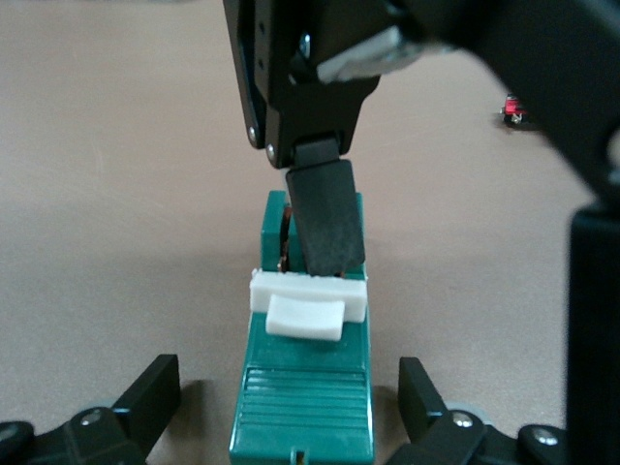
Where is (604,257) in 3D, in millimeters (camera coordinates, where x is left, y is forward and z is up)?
(-44, 57, -3)

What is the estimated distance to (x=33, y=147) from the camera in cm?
27.6

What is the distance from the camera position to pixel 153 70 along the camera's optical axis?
1.249 ft

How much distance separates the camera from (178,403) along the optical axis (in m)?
0.15

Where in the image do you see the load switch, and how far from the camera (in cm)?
(301, 387), 12.2 cm

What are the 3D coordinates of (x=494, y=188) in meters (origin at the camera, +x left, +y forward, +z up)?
(-0.119, 0.246, 0.032)

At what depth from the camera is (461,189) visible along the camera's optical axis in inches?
9.63

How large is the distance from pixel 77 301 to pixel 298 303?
0.12 meters

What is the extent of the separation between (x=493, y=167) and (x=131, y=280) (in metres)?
0.24

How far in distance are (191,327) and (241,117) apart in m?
0.20

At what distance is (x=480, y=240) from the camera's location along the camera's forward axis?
0.21 meters

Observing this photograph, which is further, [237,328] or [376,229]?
[376,229]

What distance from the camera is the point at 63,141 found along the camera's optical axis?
11.09 inches

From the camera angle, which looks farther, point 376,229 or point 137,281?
point 376,229

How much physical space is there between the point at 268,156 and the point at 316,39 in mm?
46

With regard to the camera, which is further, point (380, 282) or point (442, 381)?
point (380, 282)

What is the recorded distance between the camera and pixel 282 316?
0.418ft

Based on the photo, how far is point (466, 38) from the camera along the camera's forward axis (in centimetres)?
6.4
